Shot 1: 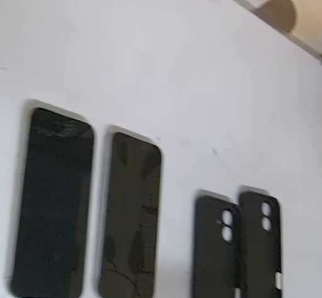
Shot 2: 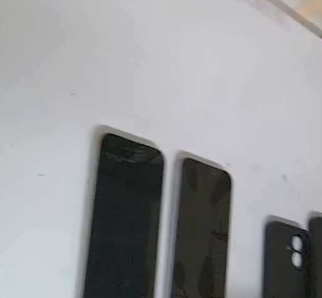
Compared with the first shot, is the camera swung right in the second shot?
no
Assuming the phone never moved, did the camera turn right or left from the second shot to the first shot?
right
